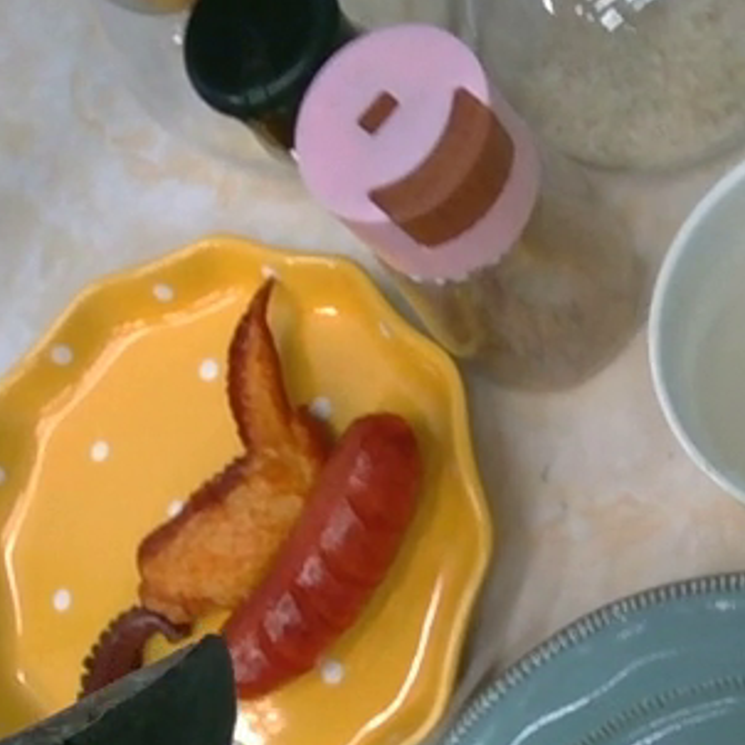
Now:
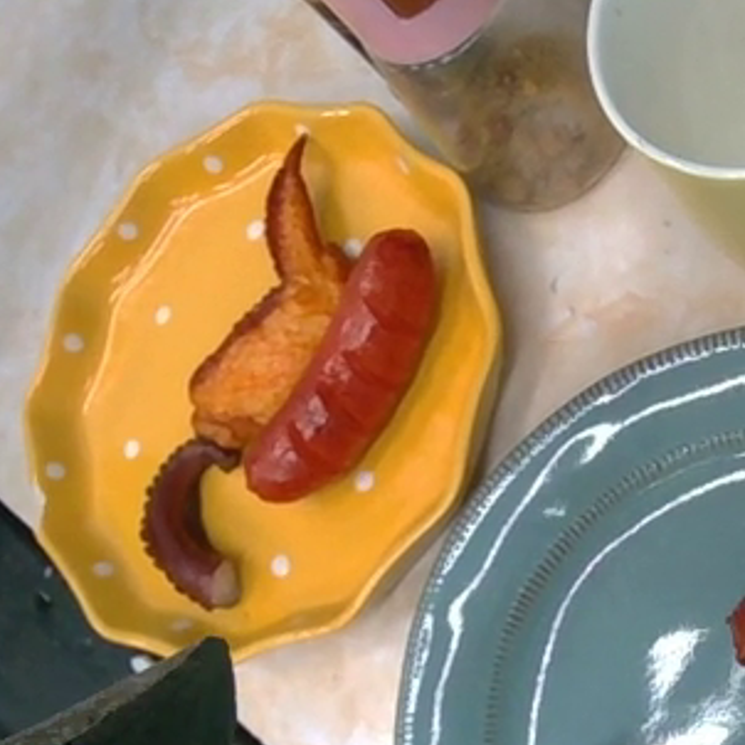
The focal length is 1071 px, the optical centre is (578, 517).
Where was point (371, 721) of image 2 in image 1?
out of view
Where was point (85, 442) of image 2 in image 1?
[7, 589]
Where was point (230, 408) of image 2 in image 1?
[186, 588]
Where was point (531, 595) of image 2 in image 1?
out of view
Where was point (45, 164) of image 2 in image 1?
out of view
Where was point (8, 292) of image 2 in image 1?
out of view
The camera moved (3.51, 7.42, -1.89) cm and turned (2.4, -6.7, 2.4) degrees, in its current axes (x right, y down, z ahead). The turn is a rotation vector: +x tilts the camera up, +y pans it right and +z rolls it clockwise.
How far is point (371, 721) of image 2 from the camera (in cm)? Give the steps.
Match in image 1: out of view, so can't triangulate
Depth ~ 33.8 cm
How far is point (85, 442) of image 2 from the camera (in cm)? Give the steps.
Match in image 1: (7, 589)
Lens distortion: small
Without the rotation = (7, 589) rotated by (-2.4, 6.7, -2.4) degrees = (161, 649)
Disparity in y = 649 - 442 = 207 px
Pixels from centre = 649 - 517 = 132 px
Depth = (focal length * move down - pixels from centre * move ahead) / disparity = (1071 * 7.42 - 132 * (-1.89)) / 207 = (7946.82 - (-249.48)) / 207 = 8196.3 / 207 = 39.6 cm
